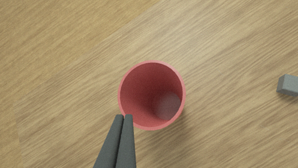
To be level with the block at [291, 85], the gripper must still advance 4.5 inches.
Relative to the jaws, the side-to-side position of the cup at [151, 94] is 1.1 inches to the right.
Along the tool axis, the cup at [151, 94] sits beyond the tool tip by 6.3 inches.
